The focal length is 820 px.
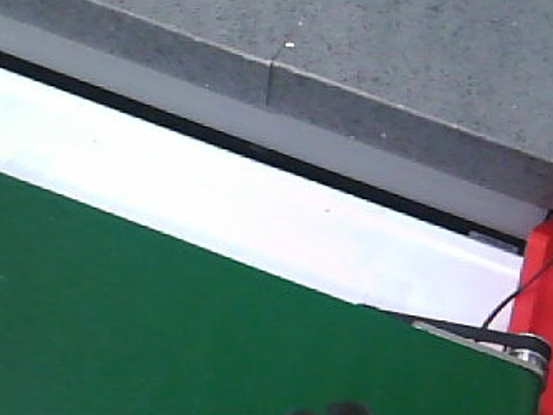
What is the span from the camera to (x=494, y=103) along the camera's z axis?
580 millimetres

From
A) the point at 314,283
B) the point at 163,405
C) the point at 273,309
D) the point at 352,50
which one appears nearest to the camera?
the point at 163,405

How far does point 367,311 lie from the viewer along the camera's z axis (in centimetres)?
45.9

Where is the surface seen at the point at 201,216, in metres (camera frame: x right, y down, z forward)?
(-0.054, 0.007, 0.594)

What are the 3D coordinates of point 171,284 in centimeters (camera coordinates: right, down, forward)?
(-5.8, 4.3, 45.6)

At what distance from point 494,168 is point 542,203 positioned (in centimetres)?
4.3

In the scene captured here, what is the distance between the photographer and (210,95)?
0.627 m

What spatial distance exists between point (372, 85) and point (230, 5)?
12.9 centimetres

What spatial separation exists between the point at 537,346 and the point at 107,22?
14.75 inches

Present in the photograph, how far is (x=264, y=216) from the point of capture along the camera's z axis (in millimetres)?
602

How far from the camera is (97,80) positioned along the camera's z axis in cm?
66.3

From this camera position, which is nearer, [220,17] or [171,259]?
[171,259]

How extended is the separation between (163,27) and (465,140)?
0.743 ft

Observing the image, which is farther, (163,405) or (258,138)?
(258,138)

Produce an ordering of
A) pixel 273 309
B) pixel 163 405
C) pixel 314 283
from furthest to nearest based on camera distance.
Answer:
1. pixel 314 283
2. pixel 273 309
3. pixel 163 405

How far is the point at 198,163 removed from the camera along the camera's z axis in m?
0.635

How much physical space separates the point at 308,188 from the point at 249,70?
10.3 cm

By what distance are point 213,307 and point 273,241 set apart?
0.474ft

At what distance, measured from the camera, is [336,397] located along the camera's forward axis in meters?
0.417

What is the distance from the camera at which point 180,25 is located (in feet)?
1.948

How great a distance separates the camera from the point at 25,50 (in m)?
0.673

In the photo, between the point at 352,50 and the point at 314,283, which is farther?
the point at 352,50

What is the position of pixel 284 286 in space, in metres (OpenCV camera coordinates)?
(0.005, 0.045, 0.464)
